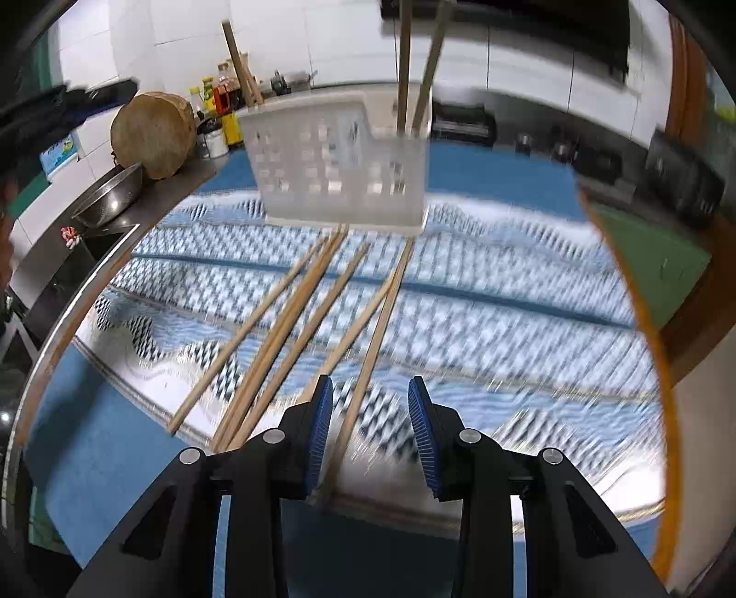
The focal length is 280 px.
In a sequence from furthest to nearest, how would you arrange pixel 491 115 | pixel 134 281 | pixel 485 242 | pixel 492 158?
pixel 491 115 > pixel 492 158 > pixel 134 281 > pixel 485 242

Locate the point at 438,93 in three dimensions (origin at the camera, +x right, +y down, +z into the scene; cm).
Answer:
(25.4, -77.9, 75.9)

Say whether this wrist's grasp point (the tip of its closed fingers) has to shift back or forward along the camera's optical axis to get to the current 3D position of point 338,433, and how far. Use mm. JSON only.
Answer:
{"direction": "forward", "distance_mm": 37}

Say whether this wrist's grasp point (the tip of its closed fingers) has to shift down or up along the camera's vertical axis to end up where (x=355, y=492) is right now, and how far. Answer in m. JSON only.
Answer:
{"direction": "down", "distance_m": 0.068}

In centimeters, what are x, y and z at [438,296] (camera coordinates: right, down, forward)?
(5.8, -1.3, 22.7)

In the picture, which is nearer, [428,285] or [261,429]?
[261,429]

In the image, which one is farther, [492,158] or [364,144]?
[492,158]

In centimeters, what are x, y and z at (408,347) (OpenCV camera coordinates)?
(3.0, 2.5, 20.1)

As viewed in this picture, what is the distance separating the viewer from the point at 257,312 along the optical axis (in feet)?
0.751

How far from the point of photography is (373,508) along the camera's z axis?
0.443 feet

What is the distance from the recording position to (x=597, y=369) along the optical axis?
16.9cm

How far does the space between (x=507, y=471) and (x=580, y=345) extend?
0.185 meters

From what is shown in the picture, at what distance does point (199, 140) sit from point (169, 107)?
17.6 centimetres

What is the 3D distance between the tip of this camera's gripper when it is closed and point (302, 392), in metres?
0.073

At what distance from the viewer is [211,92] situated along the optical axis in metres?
0.609

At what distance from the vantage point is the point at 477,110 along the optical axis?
0.636 metres

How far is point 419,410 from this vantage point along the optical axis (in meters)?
0.105

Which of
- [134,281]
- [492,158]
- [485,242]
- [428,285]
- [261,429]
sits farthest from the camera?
[492,158]

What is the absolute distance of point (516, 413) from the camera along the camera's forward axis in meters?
0.161

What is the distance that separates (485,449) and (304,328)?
0.172 m

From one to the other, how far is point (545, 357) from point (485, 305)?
0.214 ft

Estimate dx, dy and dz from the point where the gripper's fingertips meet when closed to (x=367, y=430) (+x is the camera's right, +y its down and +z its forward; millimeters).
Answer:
(-1, 36, 37)

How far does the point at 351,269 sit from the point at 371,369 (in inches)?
3.89

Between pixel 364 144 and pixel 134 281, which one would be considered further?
pixel 134 281

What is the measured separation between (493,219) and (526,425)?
230 mm

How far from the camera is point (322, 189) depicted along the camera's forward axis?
263 mm

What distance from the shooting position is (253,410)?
0.174 metres
